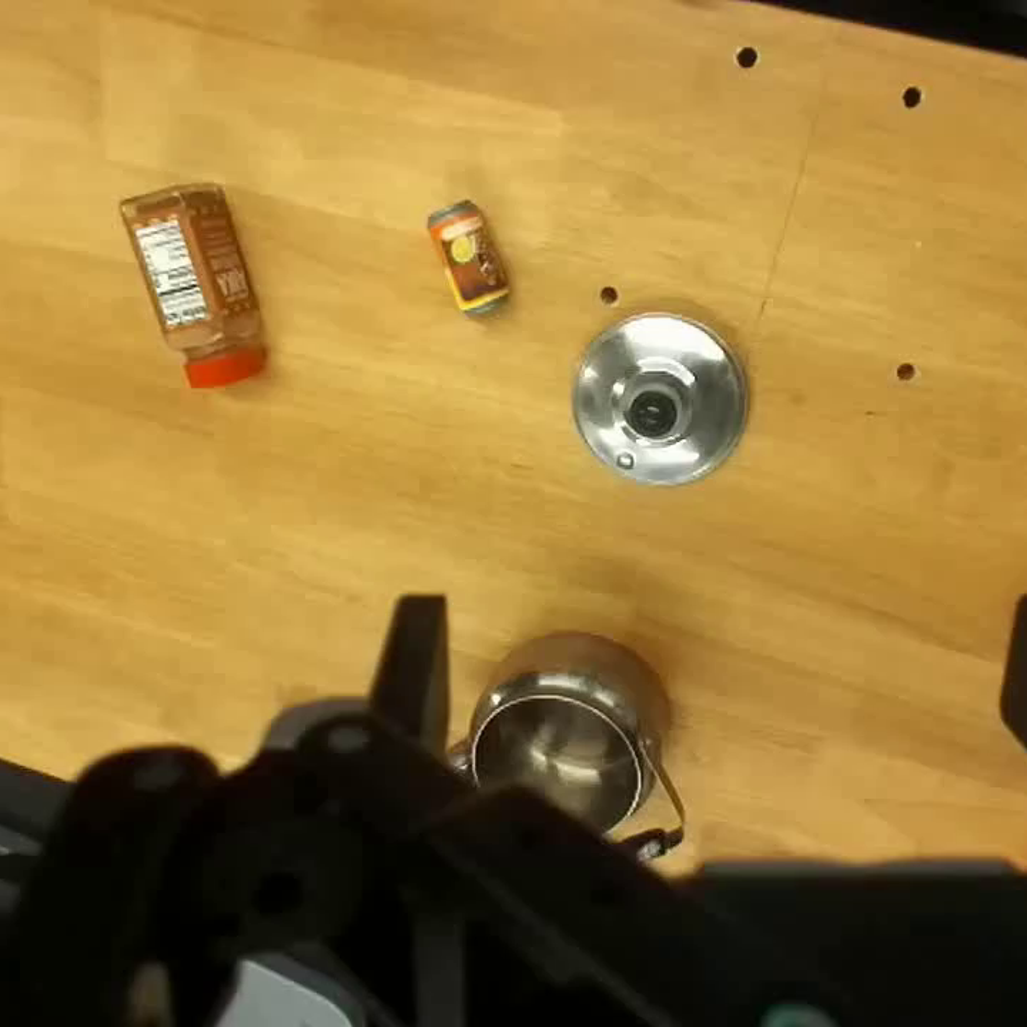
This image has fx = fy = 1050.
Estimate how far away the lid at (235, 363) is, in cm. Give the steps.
Real span ≈ 4.4 cm
Opposite edges: (188, 379), (264, 354)
Apparent span = √((264 − 188)² + (379 − 354)²) = 80 px
Depth = focal length × real span ÷ apparent span = 1050 × 4.4 ÷ 80 = 57.8 cm
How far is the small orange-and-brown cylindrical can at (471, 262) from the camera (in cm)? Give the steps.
Real span ≈ 5.8 cm
Opposite edges: (449, 206), (491, 312)
Apparent span = √((491 − 449)² + (312 − 206)²) = 114 px
Depth = focal length × real span ÷ apparent span = 1050 × 5.8 ÷ 114 = 53.4 cm
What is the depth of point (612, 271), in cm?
55.8
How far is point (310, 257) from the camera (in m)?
0.59
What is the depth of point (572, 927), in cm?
8.0
